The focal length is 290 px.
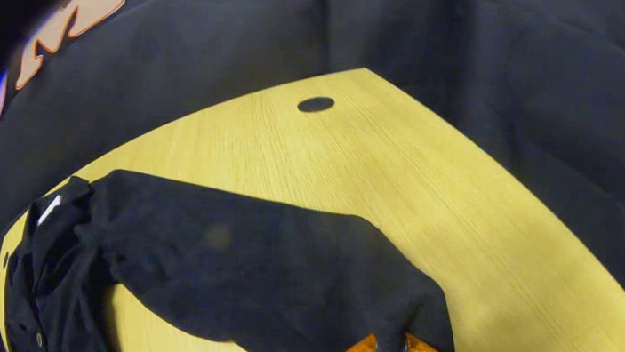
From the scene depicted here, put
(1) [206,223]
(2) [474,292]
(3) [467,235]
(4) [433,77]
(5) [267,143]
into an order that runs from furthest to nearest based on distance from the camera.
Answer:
(4) [433,77], (5) [267,143], (1) [206,223], (3) [467,235], (2) [474,292]

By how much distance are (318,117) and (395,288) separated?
303mm

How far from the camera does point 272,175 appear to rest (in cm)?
31.5

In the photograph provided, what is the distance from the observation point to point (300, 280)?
0.197 m

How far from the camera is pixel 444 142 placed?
32.9 cm

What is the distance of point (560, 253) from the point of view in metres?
0.177

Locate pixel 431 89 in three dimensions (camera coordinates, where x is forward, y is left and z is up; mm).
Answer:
(661, -274, 258)

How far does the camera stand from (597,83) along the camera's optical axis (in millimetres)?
331

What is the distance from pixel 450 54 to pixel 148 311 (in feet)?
2.523

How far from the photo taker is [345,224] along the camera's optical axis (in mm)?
233

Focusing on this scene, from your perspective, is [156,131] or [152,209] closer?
[152,209]

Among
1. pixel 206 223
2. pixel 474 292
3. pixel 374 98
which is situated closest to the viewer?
pixel 474 292

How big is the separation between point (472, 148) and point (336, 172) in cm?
16.6

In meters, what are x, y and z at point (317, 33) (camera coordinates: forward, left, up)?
(0.518, 0.010, 0.321)

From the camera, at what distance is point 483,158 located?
0.295 meters

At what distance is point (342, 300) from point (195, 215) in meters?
0.178

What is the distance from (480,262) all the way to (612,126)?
0.487 meters

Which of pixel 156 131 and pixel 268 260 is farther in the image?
pixel 156 131

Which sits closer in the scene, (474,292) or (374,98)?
(474,292)

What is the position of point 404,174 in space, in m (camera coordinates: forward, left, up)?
(0.288, -0.092, 0.004)

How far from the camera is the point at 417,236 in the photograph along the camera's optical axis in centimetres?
22.1

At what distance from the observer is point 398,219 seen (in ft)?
0.786

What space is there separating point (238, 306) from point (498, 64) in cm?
70.0
